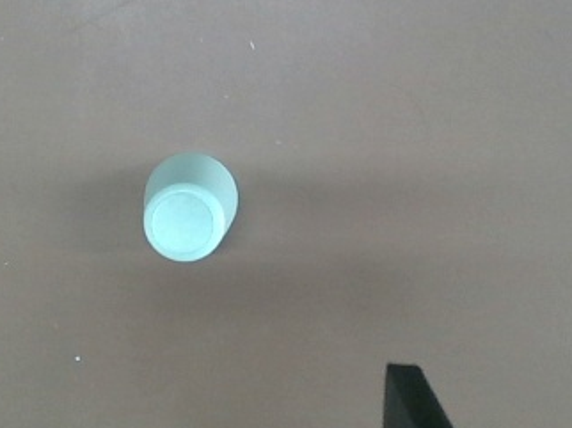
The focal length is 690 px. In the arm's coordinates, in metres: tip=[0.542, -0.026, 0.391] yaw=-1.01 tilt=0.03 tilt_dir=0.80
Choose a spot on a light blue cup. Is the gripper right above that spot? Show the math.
Light blue cup: at (189, 194)
Spot straight below the gripper: (221, 164)
Error right in the image ≈ -0.021 m
Error up in the image ≈ -0.011 m
Image right, in the arm's axes = (cos(yaw), sin(yaw)) = (cos(-1.01), sin(-1.01)) = (0.532, -0.847)
Image up, in the arm's axes = (-sin(yaw), cos(yaw)) = (0.847, 0.532)
Move = error right · image right + error up · image up = -0.021 · (0.532, -0.847) + (-0.011) · (0.847, 0.532) = (-0.020, 0.012) m
Target = tip + move = (0.542, -0.026) + (-0.020, 0.012) = (0.522, -0.014) m
Distance to move = √((-0.020)² + 0.012²) = 0.023 m
Lined up (within 0.02 m)? 0.023 ≥ 0.02, so no
